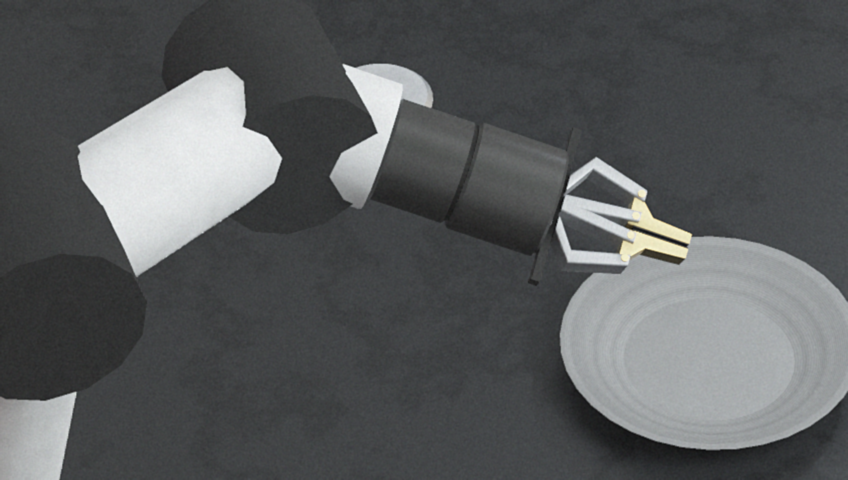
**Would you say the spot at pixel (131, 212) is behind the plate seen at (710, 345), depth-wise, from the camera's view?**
No.

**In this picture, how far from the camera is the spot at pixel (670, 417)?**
It's about 6.0 feet away.

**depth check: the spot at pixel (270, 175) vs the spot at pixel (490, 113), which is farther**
The spot at pixel (490, 113) is farther.

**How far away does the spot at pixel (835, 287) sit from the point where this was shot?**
Estimated at 6.2 feet.

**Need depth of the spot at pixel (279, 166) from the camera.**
Looks like 5.1 feet.

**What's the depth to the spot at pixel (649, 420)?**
I'd say 6.0 feet.

